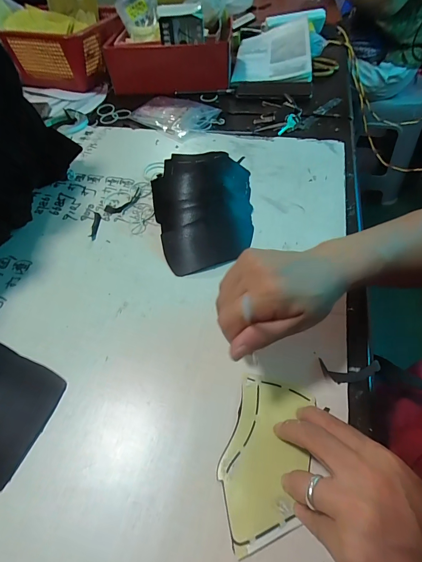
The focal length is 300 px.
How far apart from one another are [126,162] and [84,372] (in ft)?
1.27

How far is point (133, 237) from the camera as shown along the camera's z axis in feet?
1.43

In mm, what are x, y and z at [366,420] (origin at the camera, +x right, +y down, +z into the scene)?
(202, 181, 396)

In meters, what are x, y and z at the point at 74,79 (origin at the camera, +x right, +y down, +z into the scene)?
(-0.320, -0.474, 0.715)

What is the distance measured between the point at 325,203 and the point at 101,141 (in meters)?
0.44

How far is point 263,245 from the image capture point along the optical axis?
41.9 centimetres

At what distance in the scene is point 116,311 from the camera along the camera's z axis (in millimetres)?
366

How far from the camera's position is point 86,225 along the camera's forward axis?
0.46 meters

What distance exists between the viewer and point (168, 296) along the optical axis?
1.234 feet

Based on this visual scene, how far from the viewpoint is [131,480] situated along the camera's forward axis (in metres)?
0.26

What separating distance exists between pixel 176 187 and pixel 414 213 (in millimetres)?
300

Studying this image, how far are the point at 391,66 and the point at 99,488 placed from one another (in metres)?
1.49

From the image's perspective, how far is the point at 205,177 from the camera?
0.44 metres

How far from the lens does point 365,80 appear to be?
1.11 meters

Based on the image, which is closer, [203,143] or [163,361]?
[163,361]

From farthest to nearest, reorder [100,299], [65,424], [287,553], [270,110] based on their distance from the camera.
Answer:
[270,110]
[100,299]
[65,424]
[287,553]

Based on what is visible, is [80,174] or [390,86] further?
[390,86]

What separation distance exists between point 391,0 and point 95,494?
141.7cm

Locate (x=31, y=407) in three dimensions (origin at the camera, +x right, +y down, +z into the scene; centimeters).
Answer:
(-17.8, 12.5, 30.1)

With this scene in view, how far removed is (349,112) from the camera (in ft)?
2.04

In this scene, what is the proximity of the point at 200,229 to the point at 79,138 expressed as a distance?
0.40m

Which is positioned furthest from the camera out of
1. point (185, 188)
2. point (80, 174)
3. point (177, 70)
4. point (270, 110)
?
point (177, 70)

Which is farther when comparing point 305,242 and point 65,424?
point 305,242
